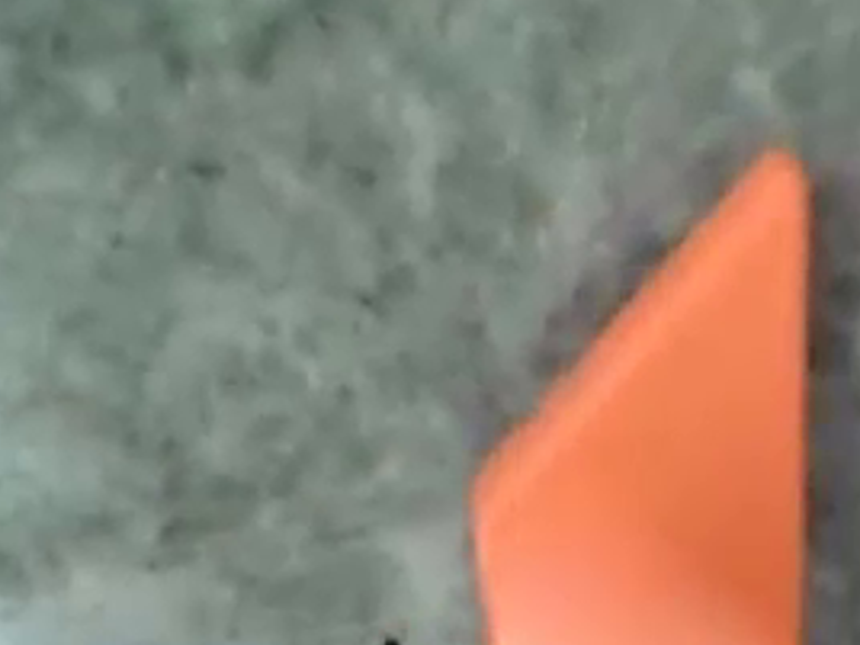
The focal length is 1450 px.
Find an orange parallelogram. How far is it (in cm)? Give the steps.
Position in the image: (640, 515)
Edge pixels: (478, 580), (799, 584)
Apparent size = √((799 − 478)² + (584 − 580)²) = 321 px
Actual size ≈ 2.6 cm
Distance = focal length × actual size / apparent size = 1450 × 2.6 / 321 = 11.7 cm
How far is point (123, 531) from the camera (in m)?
0.12
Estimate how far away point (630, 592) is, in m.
0.12
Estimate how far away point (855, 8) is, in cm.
10.5
